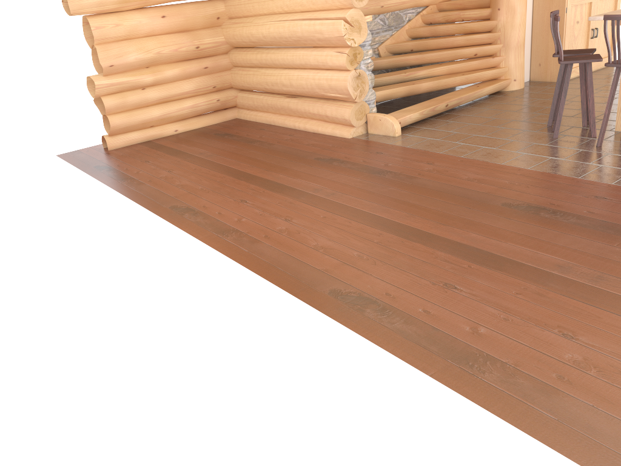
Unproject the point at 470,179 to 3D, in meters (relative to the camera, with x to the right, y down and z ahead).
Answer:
(1.58, -0.53, 5.31)

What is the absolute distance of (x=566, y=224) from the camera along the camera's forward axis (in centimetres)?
414

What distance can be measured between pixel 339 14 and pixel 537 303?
491 centimetres

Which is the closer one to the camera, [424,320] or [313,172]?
[424,320]

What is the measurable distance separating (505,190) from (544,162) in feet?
2.92

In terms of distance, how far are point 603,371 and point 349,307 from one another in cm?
144

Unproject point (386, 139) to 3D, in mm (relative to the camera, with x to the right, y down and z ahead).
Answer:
(989, -1220, 7046)

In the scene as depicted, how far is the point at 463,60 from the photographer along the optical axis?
884 centimetres

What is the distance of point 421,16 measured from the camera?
30.4 feet

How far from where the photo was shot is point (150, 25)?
8.35m

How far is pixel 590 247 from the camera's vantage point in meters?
3.76

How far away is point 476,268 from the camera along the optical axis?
369cm

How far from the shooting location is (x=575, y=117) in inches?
273

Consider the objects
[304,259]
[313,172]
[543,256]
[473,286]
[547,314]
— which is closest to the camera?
[547,314]

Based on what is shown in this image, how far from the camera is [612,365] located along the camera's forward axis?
8.71ft

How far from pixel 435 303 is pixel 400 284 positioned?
0.33 m

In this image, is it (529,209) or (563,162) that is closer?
(529,209)

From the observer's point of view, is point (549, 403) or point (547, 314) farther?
point (547, 314)

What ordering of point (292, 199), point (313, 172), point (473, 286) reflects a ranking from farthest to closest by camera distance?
point (313, 172) > point (292, 199) > point (473, 286)

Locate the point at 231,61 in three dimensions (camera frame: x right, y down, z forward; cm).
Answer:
(-135, -294, 922)

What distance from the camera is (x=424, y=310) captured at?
3293 mm

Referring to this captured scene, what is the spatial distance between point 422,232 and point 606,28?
9.76 ft

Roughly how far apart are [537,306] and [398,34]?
275 inches
